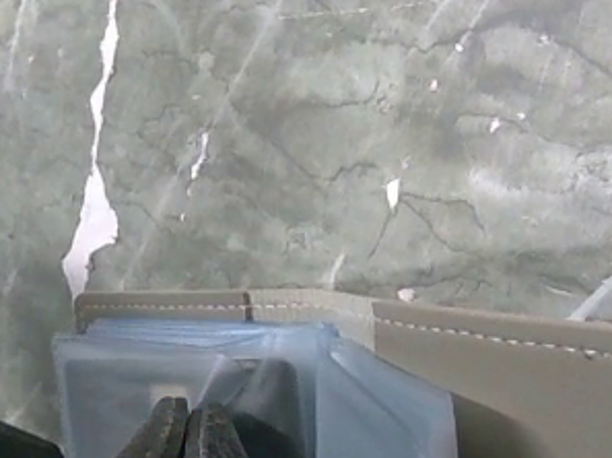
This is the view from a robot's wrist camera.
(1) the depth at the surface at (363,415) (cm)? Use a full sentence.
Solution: The camera sees the surface at (363,415) at a depth of 13.1 centimeters.
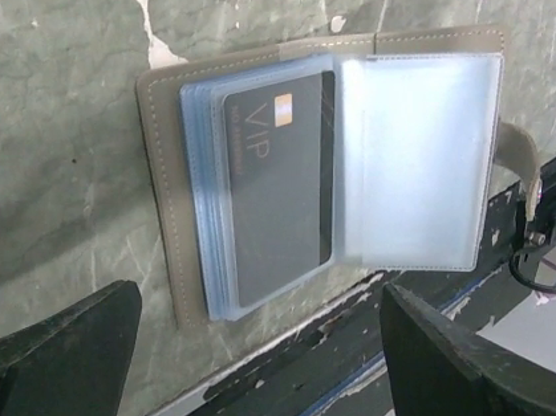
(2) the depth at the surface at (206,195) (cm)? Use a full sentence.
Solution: The camera sees the surface at (206,195) at a depth of 18.6 centimeters.
